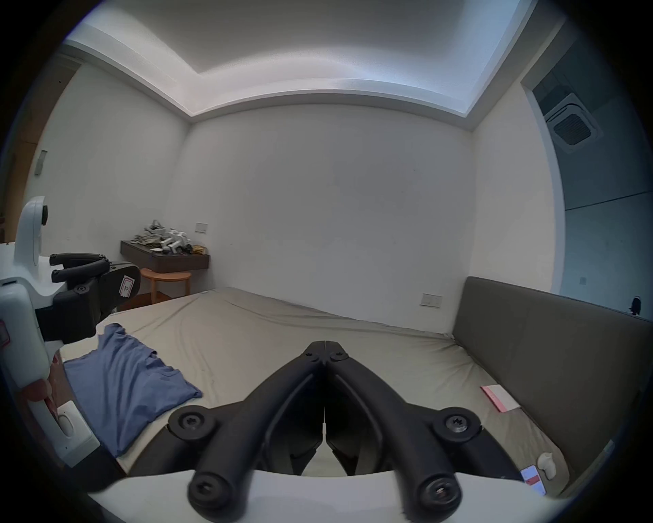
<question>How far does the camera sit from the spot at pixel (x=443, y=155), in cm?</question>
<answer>I'd estimate 127.9 cm.</answer>
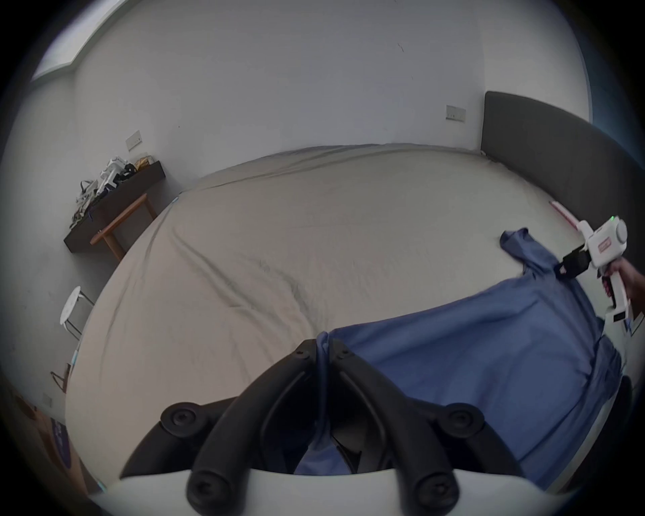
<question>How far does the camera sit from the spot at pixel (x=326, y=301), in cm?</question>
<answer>I'd estimate 26.8 cm.</answer>
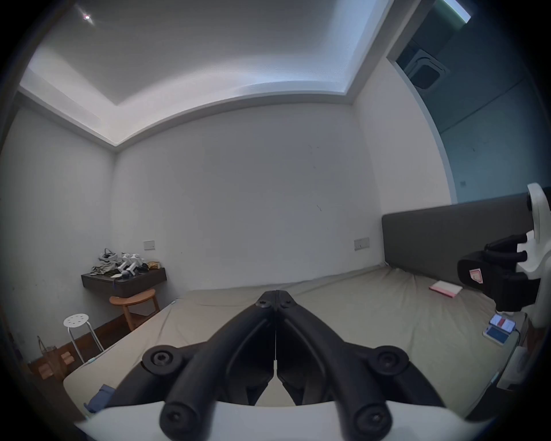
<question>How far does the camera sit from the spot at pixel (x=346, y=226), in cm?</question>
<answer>I'd estimate 144.3 cm.</answer>
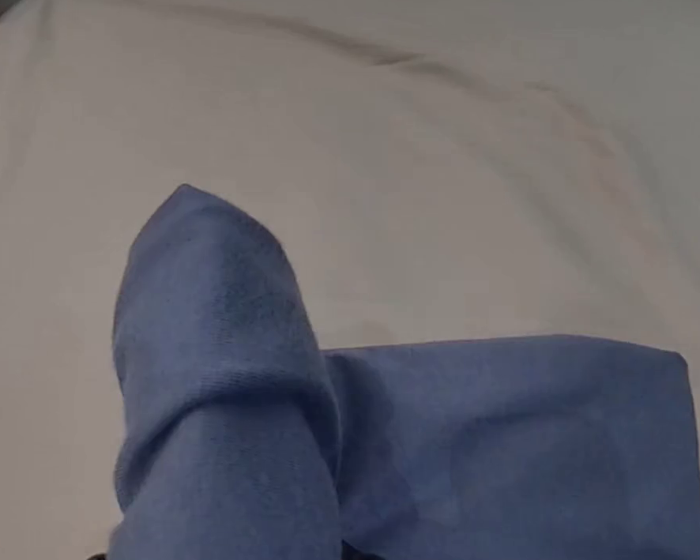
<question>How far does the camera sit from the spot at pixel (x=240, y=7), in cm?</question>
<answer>I'd estimate 41.2 cm.</answer>
